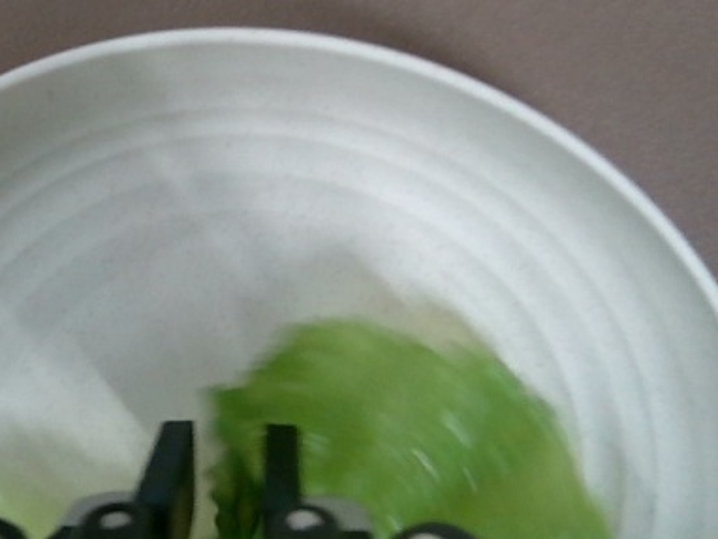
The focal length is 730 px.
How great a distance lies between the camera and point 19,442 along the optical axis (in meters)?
0.170

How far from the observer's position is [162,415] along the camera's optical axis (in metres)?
0.171

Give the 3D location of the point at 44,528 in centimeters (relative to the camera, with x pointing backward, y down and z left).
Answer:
(-17.4, 6.3, 7.7)

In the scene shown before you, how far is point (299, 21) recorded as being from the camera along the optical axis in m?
0.155

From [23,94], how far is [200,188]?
41 mm

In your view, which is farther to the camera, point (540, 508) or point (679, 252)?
point (540, 508)

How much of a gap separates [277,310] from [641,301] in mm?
75

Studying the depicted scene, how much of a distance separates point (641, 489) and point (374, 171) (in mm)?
91

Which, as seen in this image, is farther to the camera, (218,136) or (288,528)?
(218,136)

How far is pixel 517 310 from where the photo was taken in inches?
6.37

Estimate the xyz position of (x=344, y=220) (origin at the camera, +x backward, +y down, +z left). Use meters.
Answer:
(-0.157, -0.011, 0.003)

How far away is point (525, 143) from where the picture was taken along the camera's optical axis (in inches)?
5.40

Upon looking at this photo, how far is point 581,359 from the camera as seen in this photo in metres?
0.163

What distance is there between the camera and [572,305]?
0.158 meters

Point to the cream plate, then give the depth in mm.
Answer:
(40, 248), 155 mm

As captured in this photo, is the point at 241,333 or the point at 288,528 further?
the point at 241,333

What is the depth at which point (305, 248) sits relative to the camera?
0.160m

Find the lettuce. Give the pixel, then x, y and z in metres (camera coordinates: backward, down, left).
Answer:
(418, 455), at (-0.163, 0.040, -0.012)

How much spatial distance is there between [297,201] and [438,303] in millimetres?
38
